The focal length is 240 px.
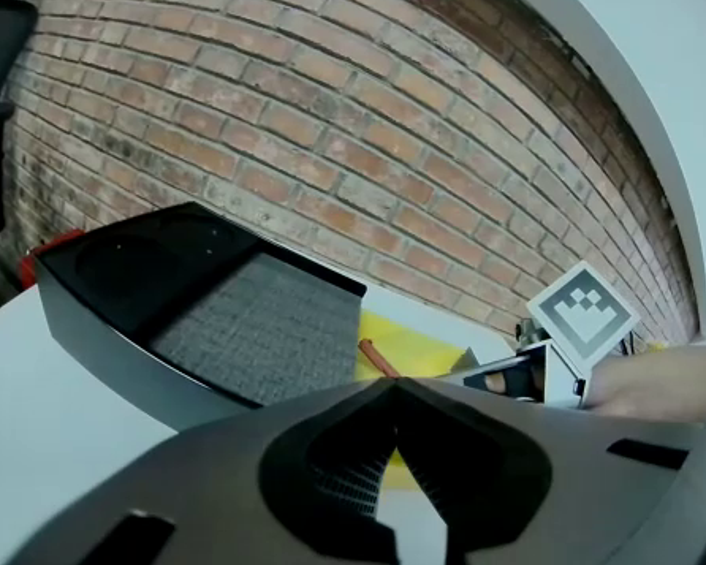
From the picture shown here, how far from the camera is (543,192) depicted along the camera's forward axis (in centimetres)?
41.6

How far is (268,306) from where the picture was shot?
0.720ft

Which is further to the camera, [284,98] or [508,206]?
[508,206]

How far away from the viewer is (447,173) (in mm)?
412

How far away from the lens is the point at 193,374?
12.1 centimetres

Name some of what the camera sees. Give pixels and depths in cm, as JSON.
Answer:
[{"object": "black box", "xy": [184, 304], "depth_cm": 16.8}]

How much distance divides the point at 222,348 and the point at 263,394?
0.044 m

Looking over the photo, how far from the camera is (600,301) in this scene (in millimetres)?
113

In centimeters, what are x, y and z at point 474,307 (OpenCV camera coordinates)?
(30.3, 6.8, 55.5)

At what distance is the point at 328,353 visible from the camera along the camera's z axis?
0.667 feet

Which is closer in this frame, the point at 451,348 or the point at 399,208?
the point at 451,348

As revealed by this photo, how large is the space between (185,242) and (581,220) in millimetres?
795

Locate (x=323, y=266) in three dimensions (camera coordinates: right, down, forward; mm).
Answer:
(-36, -19, 297)

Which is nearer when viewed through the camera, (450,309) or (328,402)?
(328,402)

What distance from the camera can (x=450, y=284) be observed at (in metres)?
0.524

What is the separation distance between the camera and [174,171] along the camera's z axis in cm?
41.4

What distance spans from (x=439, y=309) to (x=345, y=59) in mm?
565

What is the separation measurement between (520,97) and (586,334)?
0.500 metres
